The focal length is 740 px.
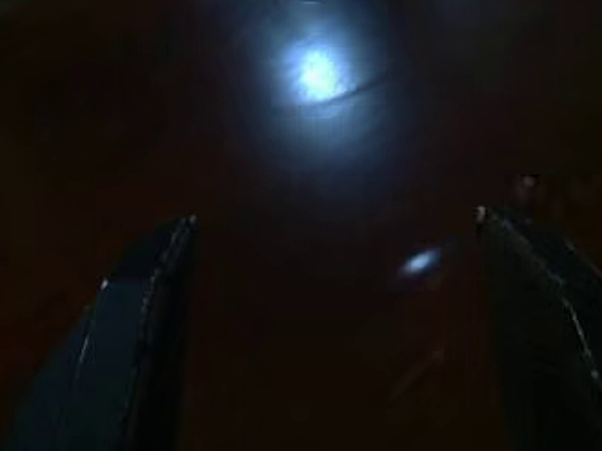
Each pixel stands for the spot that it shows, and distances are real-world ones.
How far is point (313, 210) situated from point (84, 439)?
25.7 centimetres

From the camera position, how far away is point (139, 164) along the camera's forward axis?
0.373 meters

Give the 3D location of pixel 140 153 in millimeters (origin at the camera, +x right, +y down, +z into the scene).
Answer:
(-82, -37, 378)

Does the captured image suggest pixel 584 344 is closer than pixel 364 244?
Yes

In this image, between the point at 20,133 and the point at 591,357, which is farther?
the point at 20,133

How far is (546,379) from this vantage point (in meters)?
0.088

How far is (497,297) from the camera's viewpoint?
106 millimetres

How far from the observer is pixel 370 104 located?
0.363 metres

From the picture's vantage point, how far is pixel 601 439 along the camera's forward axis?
75 mm

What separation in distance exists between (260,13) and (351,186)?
0.529 ft

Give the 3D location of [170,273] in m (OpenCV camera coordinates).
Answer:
(-0.016, 0.006, 0.089)

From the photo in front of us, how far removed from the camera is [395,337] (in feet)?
0.906

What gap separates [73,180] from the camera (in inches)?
14.86

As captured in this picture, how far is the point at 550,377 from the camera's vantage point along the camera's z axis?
0.087 meters

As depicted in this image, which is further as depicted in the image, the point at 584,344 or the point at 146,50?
the point at 146,50

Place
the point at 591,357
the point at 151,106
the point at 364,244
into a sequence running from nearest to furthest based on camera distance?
1. the point at 591,357
2. the point at 364,244
3. the point at 151,106

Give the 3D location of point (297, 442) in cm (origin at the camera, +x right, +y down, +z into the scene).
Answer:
(-0.1, 7.2, 25.9)

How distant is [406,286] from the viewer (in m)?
0.290

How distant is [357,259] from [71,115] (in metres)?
0.204

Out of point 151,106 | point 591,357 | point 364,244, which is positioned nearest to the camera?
point 591,357

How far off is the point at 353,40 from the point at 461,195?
12.8 centimetres

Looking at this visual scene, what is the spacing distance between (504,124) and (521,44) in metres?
0.056
